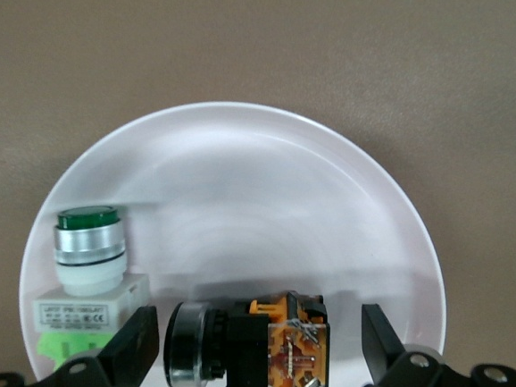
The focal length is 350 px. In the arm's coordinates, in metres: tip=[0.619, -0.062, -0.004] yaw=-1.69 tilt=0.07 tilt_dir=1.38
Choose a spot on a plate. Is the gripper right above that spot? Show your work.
Plate: pixel (243, 199)
Where the gripper would land: (259, 311)
Offset right in the image ≈ -0.005 m
Offset up in the image ≈ 0.054 m
Image right, in the arm's axes = (cos(yaw), sin(yaw)) = (cos(-1.69), sin(-1.69)) = (-0.119, -0.993)
Image up, in the arm's axes = (-sin(yaw), cos(yaw)) = (0.993, -0.119)
Move = offset right × image right + offset up × image up = -0.005 × (-0.119, -0.993) + 0.054 × (0.993, -0.119) = (0.054, -0.001) m
Target = tip + move = (0.619, -0.062) + (0.054, -0.001) = (0.673, -0.063) m
Length of the move = √(0.054² + (-0.001)²) = 0.054 m
Lined up (within 0.02 m)? 0.054 ≥ 0.02, so no
